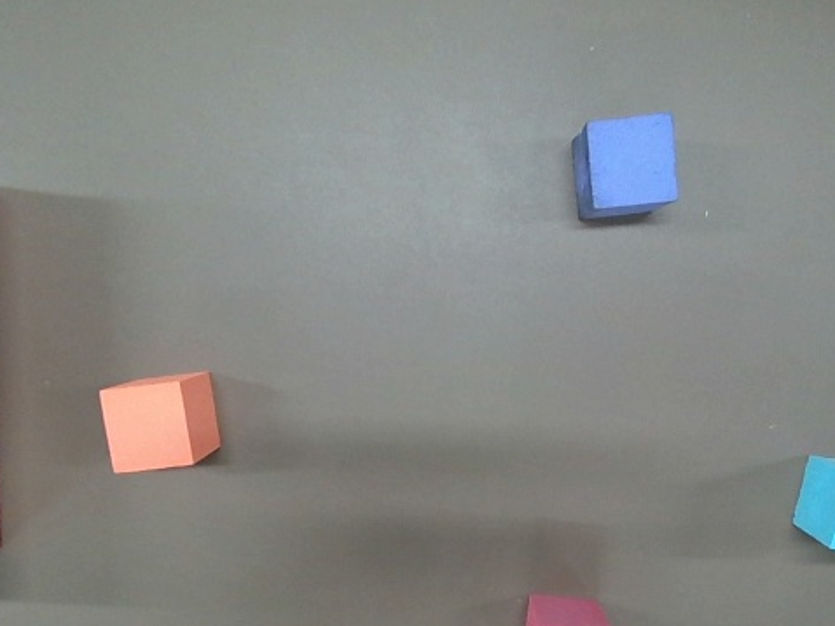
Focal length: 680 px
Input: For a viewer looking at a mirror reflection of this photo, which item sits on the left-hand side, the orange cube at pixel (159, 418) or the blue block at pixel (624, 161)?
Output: the blue block
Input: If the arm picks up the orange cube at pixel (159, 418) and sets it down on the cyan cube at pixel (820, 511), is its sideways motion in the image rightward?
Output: yes
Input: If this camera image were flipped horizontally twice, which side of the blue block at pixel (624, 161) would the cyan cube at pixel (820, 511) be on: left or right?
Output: right
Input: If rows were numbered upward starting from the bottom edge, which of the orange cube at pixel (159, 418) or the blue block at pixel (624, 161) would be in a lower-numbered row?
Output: the orange cube
